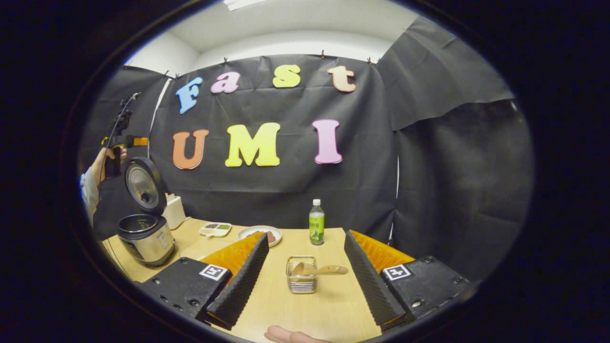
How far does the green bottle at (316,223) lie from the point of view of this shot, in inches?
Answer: The green bottle at (316,223) lies at roughly 23.6 inches from the camera.
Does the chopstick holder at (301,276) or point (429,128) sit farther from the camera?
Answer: Depth comparison of the chopstick holder at (301,276) and point (429,128): the farther is point (429,128).
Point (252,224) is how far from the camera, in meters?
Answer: From the viewpoint of this photo, point (252,224) is 0.917 meters away.
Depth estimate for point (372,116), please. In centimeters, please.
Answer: Point (372,116) appears at a camera distance of 93.2 centimeters.
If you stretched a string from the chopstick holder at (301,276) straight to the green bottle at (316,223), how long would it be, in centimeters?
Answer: The distance of the chopstick holder at (301,276) from the green bottle at (316,223) is about 30.7 centimeters.
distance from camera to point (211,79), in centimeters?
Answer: Point (211,79) has a depth from the camera of 81.8 centimeters.
